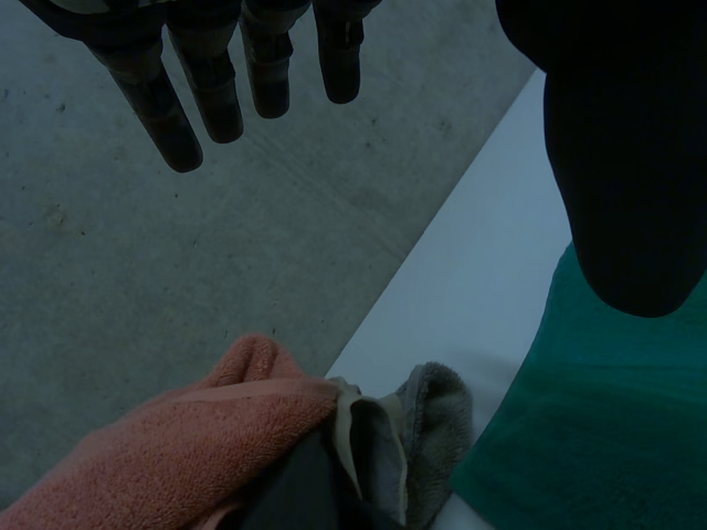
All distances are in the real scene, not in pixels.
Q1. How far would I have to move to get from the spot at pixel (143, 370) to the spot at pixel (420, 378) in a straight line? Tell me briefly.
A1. It comes to 16.5 inches.

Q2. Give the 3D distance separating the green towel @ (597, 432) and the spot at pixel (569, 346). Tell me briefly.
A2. Straight line: 2.4 inches.

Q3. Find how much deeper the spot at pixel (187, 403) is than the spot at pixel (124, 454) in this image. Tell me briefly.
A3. Around 1.4 inches deeper.

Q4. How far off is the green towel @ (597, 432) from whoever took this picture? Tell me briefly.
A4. Approximately 8.8 inches.

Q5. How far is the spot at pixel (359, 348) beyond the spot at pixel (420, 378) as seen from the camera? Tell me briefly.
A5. Close to 11.2 inches.

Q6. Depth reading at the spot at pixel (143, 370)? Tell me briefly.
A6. Maybe 22.3 inches.

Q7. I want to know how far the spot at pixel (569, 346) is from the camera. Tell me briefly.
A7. Approximately 10.7 inches.

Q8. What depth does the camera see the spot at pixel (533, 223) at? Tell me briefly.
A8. It's roughly 16.2 inches from the lens.

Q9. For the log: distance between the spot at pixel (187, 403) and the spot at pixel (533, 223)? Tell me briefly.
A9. Just about 13.2 inches.

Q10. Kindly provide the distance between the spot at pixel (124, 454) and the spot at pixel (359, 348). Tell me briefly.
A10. About 15.8 inches, straight-line.

